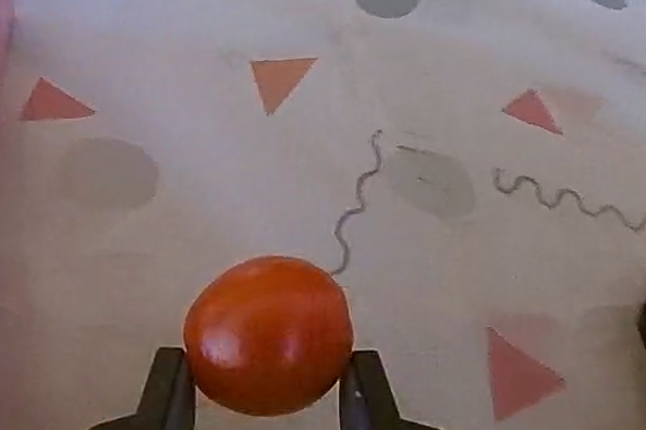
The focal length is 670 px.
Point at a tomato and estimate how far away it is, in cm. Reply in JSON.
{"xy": [271, 329], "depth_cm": 10.5}
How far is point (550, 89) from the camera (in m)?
0.265
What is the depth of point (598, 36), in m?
0.301
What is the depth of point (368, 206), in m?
0.207
